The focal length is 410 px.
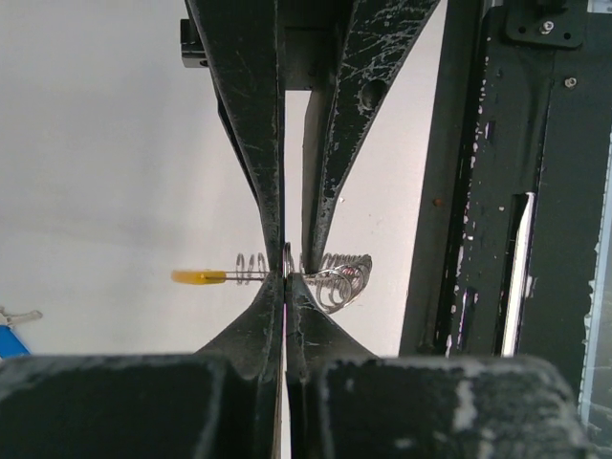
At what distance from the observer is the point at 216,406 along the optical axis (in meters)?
0.034

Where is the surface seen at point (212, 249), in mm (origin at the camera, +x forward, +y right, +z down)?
(371, -85, 18)

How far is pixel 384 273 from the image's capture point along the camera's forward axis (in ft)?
1.218

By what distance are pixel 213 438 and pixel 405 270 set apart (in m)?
0.353

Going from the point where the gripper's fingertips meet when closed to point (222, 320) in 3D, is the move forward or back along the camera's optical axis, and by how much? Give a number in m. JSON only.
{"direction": "forward", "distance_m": 0.219}

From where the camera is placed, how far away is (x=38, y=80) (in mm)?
378

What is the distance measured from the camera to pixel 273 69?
110 millimetres

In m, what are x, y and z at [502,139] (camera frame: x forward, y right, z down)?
(0.376, 0.176, -0.081)

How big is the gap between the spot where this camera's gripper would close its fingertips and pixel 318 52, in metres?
0.078

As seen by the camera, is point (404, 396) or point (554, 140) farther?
point (554, 140)

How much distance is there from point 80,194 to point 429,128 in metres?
0.326

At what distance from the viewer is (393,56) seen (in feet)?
0.361

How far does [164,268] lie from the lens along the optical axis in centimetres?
37.0

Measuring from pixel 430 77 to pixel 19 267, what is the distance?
1.367 feet

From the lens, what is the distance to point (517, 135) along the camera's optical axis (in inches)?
14.79

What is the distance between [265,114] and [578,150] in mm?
360

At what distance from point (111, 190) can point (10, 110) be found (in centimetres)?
12.6

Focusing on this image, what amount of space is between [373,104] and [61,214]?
13.84 inches

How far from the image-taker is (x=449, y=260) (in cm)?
37.9

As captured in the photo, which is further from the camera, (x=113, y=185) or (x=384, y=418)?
(x=113, y=185)

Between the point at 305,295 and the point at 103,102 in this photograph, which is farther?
the point at 103,102

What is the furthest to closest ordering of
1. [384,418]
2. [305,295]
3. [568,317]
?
[568,317] > [305,295] > [384,418]

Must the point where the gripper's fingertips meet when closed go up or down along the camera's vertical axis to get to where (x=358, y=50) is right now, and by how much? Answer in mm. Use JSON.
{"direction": "up", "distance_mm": 65}

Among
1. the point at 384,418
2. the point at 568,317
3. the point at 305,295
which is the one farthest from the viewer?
the point at 568,317

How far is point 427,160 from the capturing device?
388mm

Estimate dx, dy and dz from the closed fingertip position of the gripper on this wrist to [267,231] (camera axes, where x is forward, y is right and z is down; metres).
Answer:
(0.002, -0.007, -0.018)

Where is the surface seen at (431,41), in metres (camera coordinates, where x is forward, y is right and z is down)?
(0.383, 0.115, -0.173)
